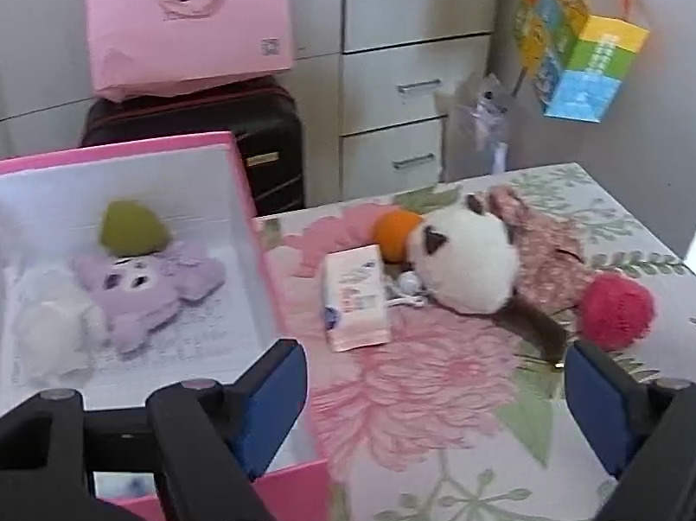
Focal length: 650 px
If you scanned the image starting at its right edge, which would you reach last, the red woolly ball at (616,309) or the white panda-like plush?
the white panda-like plush
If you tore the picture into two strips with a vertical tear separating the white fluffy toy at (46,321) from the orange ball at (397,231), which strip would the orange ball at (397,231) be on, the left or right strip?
right
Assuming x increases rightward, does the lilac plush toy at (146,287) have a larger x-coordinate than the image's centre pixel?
no
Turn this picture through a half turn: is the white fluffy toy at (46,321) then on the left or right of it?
right
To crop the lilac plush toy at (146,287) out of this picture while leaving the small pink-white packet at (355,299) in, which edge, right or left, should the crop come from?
left
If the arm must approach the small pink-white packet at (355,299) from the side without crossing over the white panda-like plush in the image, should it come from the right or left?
left
